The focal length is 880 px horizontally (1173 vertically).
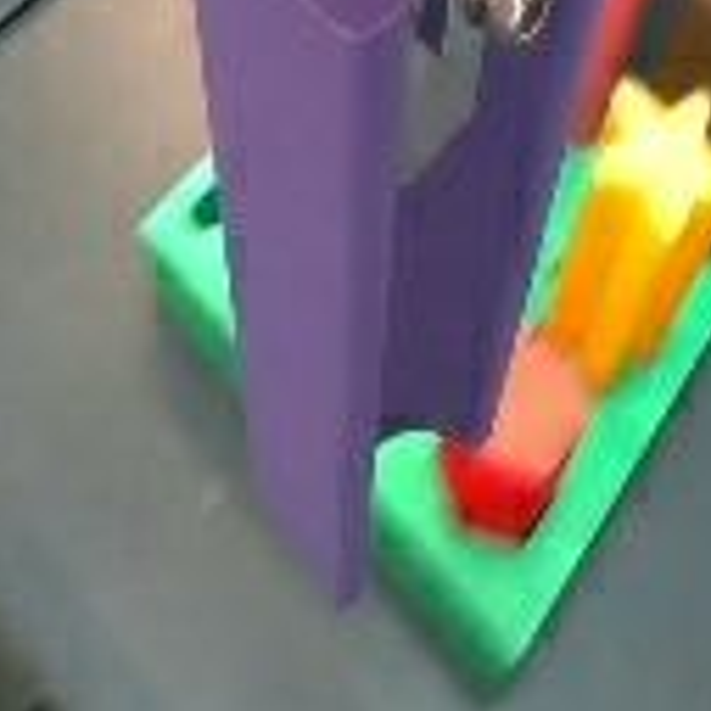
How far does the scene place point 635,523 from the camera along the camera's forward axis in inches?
17.19

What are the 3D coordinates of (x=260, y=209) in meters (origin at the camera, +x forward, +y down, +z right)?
(0.141, -0.018, -0.016)

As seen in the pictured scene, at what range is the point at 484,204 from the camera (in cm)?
17.4

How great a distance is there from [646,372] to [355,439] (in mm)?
274

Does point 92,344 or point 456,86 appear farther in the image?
point 92,344

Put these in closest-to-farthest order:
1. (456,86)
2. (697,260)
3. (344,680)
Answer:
(456,86), (697,260), (344,680)

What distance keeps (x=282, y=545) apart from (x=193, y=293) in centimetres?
10.0

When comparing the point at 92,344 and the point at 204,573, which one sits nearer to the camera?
the point at 204,573

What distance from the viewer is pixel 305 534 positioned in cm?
21.2

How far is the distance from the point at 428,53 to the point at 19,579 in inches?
14.04

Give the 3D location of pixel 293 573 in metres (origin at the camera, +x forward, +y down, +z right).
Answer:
(0.419, 0.076, -0.029)

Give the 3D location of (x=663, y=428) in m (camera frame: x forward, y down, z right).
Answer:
(0.455, 0.027, 0.156)

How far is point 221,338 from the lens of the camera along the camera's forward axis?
42.3cm

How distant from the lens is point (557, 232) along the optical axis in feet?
1.433

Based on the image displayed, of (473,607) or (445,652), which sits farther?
(445,652)

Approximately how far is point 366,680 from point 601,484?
0.123m

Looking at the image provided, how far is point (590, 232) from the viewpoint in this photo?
350 millimetres

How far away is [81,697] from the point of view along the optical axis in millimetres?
394

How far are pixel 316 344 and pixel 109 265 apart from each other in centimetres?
34.7

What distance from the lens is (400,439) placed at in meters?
0.391

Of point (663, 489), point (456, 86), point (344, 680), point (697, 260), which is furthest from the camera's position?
point (663, 489)

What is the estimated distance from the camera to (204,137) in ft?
1.660

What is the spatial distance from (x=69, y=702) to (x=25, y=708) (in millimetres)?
71
